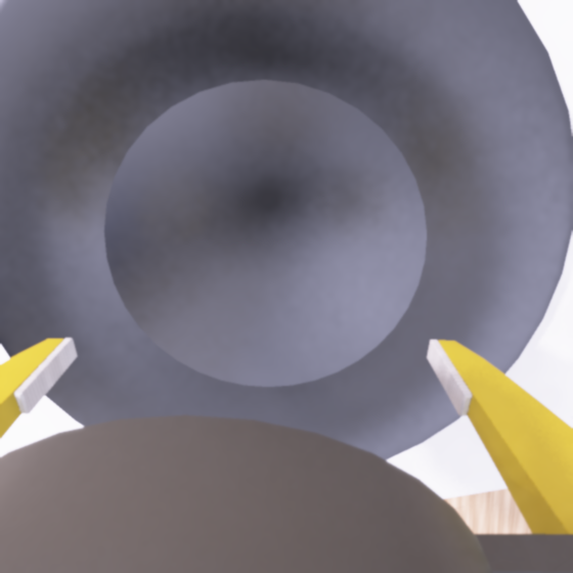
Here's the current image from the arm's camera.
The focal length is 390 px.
Q1. Required end-effector translation to the plate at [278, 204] (cm)? Round it. Format: JSON Positive means right and down and forward.
A1. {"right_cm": 1, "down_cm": -3, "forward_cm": 7}

Q2. Along the direction of approach, how far does the spot at [223, 86] lie ahead of the tips (cm)? Round it. Format: JSON
A2. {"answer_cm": 7}

Q3. so is the spot at [415, 51] left of the tool tip or what
Format: JSON
A3. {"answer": false}

Q4. In the direction the gripper is pointing, how far off is the spot at [487, 166] (cm)? Round it. Format: JSON
A4. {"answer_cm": 6}

Q5. How far is it, along the gripper's heading, from the fingertips to the spot at [415, 51] (cm)? Round it. Format: JSON
A5. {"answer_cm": 6}

Q6. Tell me the sideways distance I'd have to cover to line up with the spot at [487, 166]. (Unit: cm) Round it. Format: JSON Use signs: + is right.
A6. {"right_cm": 9}

Q7. Looking through the gripper camera, what's the vertical distance between the gripper's aim line and the spot at [415, 51] (cm)? Round it. Format: JSON Count down as positive.
A7. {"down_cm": -8}

